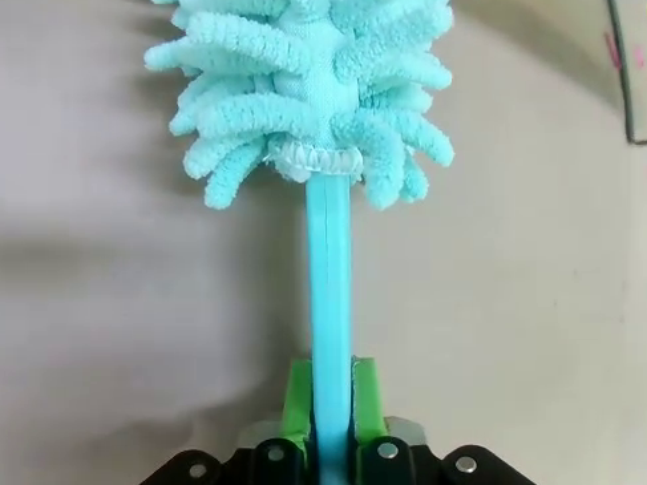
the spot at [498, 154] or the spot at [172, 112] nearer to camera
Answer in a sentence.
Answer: In the depth comparison of the spot at [498, 154] and the spot at [172, 112], the closer one is the spot at [172, 112].
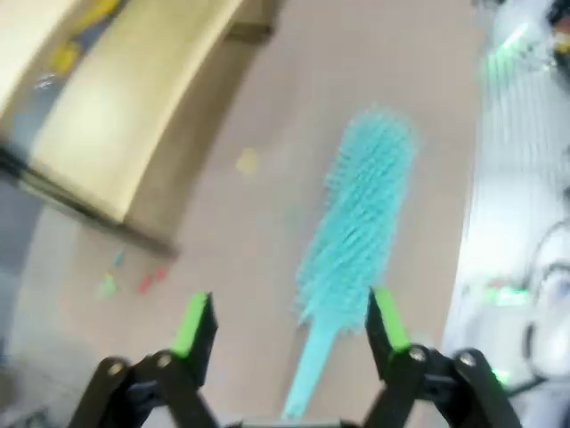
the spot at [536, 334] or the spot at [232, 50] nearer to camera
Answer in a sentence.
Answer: In the depth comparison of the spot at [536, 334] and the spot at [232, 50], the closer one is the spot at [536, 334].
